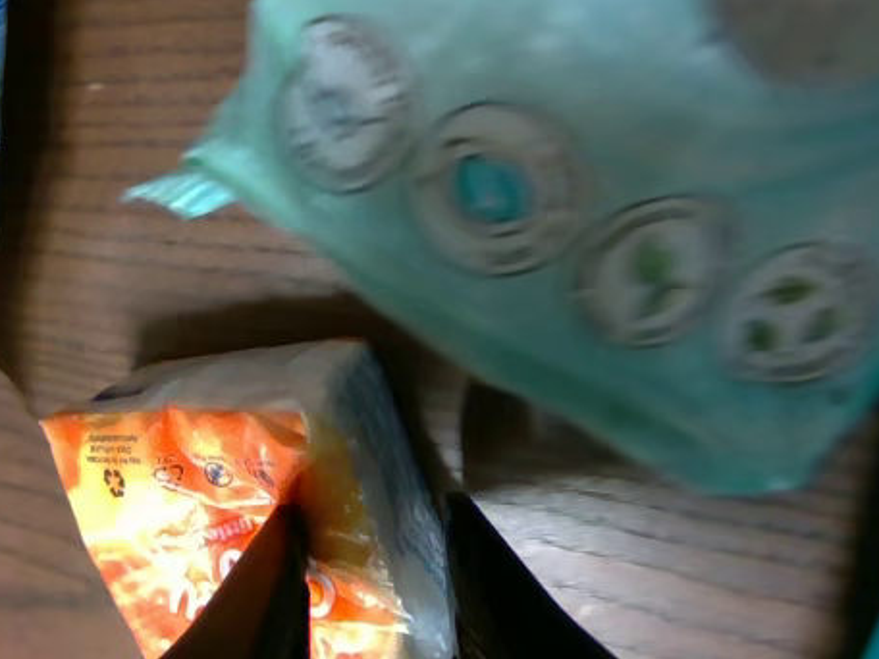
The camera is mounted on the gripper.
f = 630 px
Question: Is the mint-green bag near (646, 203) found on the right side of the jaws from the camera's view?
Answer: yes

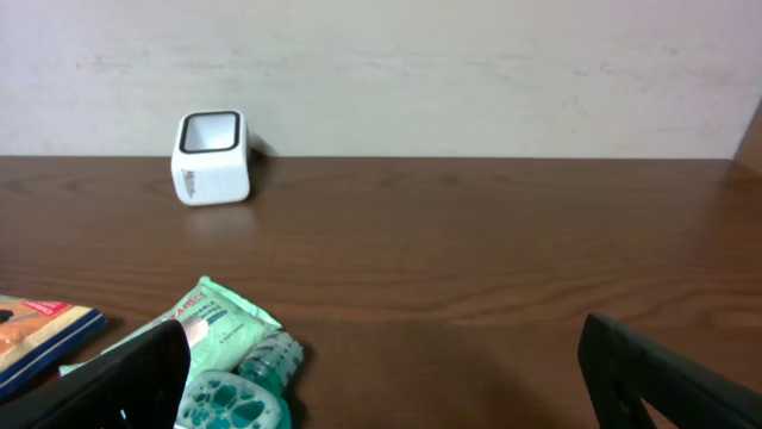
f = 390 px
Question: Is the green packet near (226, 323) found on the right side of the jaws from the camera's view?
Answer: no

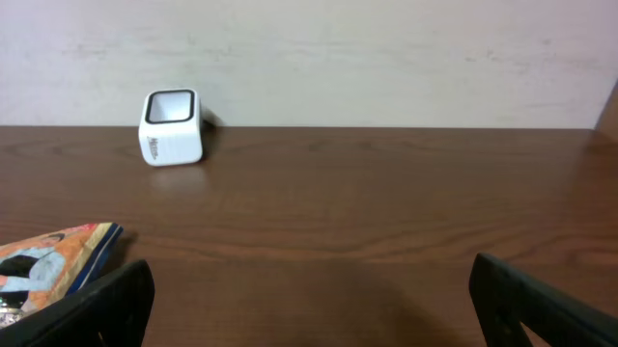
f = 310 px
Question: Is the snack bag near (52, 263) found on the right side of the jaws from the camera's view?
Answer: no

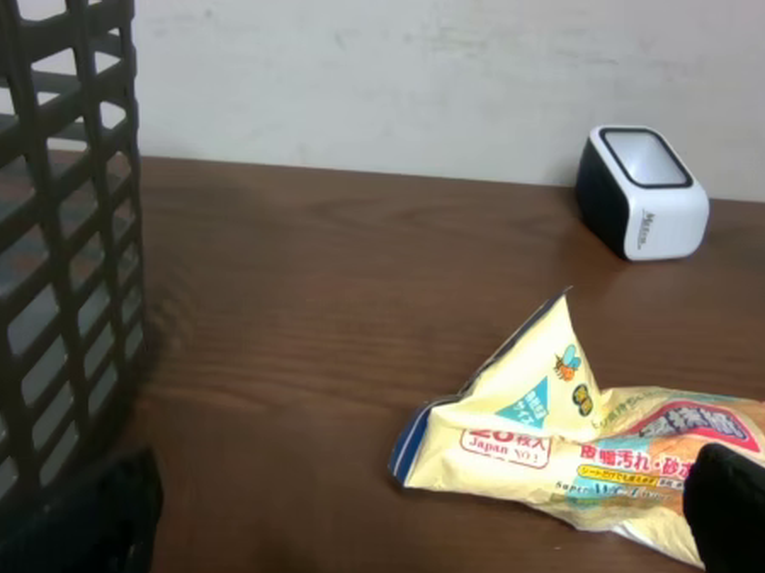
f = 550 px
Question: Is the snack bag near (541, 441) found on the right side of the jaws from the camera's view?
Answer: yes

